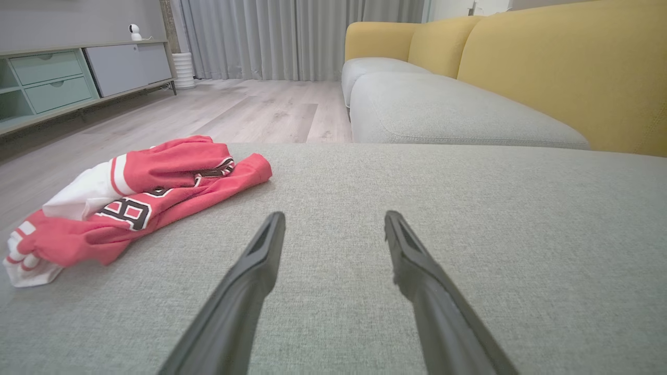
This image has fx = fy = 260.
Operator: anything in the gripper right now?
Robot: nothing, it's empty
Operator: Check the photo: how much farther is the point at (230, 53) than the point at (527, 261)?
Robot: Depth difference is 3.13m.
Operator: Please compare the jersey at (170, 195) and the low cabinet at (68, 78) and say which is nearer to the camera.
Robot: It's the jersey.
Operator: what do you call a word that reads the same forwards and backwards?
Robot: a palindrome
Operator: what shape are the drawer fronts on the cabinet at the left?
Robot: rectangular
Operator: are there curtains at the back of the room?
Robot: Yes, grey curtains hang along the back.
